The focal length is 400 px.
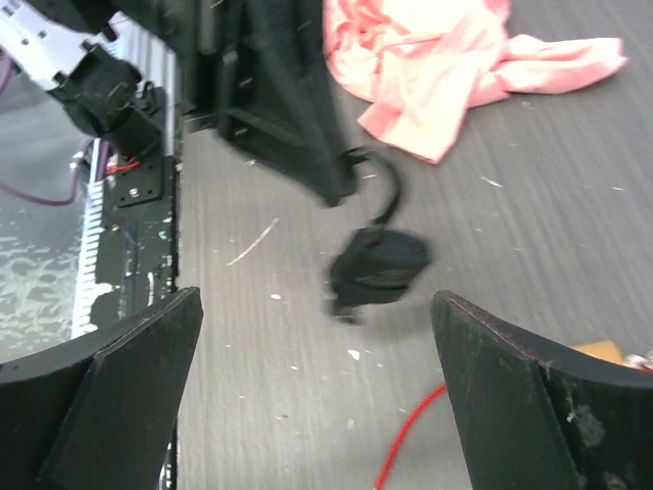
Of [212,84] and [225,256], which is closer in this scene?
[212,84]

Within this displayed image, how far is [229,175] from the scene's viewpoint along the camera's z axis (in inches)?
20.55

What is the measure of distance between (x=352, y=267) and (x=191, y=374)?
10.46 inches

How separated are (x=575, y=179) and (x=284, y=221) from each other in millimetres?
324

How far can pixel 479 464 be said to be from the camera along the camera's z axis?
10.6 cm

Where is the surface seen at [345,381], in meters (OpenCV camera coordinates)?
(0.024, 0.129, 0.392)

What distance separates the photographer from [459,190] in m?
0.448

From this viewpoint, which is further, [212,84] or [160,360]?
[212,84]

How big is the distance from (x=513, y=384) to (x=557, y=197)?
40.5cm

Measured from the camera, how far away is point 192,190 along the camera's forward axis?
0.524 meters

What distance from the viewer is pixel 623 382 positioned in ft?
0.198

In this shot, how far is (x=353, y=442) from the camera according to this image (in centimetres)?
37.0

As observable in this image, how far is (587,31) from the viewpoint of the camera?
0.500 meters

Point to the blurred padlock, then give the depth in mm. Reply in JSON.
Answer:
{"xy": [380, 267], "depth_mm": 244}

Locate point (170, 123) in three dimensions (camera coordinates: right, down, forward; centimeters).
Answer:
(-21.6, -18.2, 57.3)

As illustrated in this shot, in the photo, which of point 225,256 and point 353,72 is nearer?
point 225,256

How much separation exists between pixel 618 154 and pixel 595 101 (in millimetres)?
75

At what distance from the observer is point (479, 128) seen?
1.557 feet
